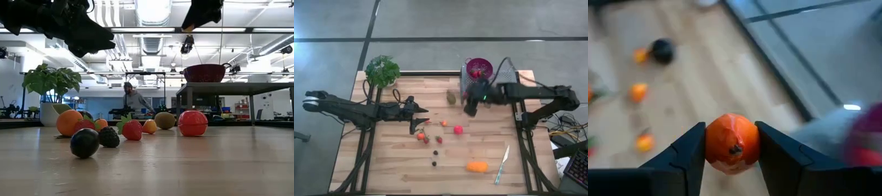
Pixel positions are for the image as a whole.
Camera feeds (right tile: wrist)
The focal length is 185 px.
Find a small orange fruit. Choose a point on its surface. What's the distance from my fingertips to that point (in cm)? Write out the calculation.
Where the fingertips would meet: at (734, 131), depth ≈ 10.9 cm
Small orange fruit: at (731, 143), depth ≈ 8.5 cm
Forward = object depth - fingertip depth = 8.5 - 10.9 = -2.4 cm
Right of the fingertips ≈ -0.3 cm
Down from the fingertips ≈ 0.1 cm
Total distance = √(forward² + right² + down²) = √((-2.4)² + (-0.3)² + 0.1²) = 2.4 cm
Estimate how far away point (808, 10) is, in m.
2.160
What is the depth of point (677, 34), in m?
0.491
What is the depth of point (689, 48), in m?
0.476
